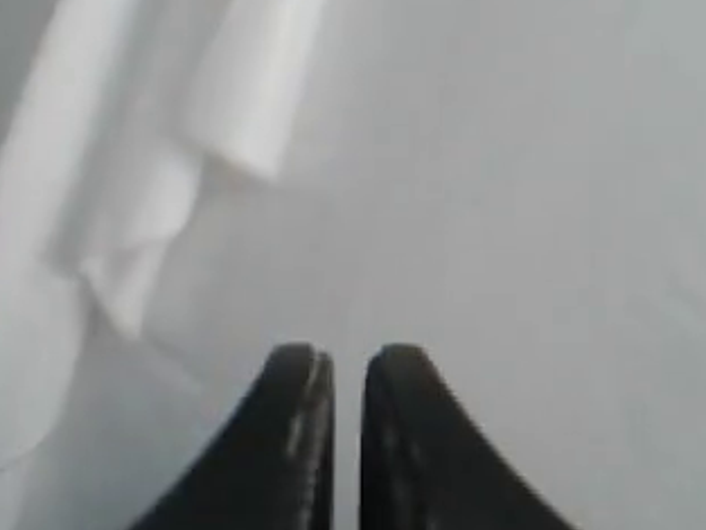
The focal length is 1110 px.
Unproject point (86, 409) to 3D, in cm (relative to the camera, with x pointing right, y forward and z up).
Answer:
(-24.7, 104.5, -13.3)

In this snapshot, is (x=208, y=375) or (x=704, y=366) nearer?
(x=704, y=366)

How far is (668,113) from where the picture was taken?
0.730 metres

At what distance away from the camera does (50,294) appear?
1.011 m

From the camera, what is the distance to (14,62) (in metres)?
0.972

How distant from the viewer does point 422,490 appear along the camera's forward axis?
8.7cm

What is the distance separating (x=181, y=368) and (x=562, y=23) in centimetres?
44.0

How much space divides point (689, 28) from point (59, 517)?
739 millimetres

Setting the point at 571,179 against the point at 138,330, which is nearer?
the point at 571,179

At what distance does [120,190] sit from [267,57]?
0.191 m

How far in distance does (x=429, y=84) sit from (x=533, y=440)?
0.268 metres

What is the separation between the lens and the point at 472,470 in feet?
0.300

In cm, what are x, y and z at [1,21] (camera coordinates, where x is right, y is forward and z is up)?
(-31.3, 97.1, 21.6)

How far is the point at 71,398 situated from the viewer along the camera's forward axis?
1.054m

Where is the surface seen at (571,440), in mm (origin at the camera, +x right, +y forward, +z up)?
(153, 796, -122)

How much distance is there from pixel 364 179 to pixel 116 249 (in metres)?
0.238

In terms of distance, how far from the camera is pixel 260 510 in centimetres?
8.3

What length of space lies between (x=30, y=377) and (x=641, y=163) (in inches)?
23.49

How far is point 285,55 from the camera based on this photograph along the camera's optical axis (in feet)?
2.754

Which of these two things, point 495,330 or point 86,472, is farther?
point 86,472

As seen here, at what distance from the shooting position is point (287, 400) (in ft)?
0.343
